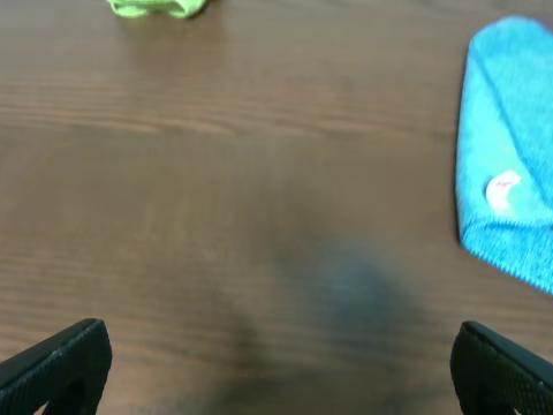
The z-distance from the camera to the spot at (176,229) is 24.8 cm.
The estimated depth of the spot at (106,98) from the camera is 33.2 cm.
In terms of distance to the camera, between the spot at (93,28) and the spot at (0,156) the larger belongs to the spot at (93,28).
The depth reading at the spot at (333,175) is 27.9 cm.
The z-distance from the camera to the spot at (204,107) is 32.5 cm.
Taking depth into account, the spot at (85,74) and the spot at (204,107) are 12.9 cm apart.
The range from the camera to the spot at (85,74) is 35.4 cm.
